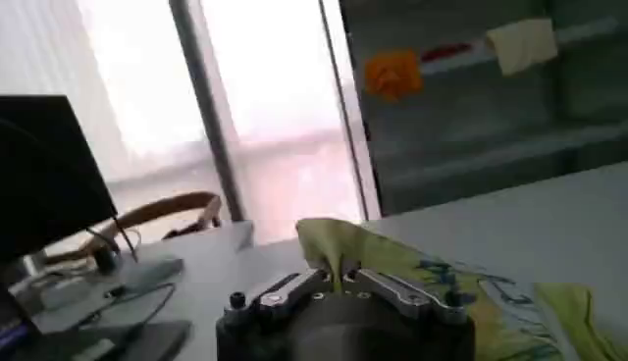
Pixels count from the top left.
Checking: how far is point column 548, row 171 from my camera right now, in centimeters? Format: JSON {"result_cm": 149.8}
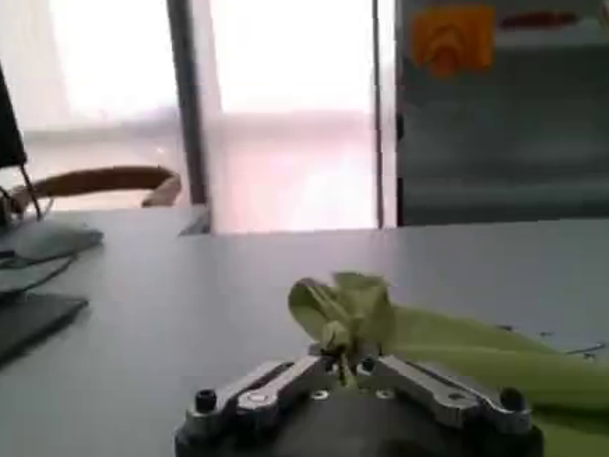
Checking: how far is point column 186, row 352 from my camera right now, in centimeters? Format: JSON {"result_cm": 33.8}
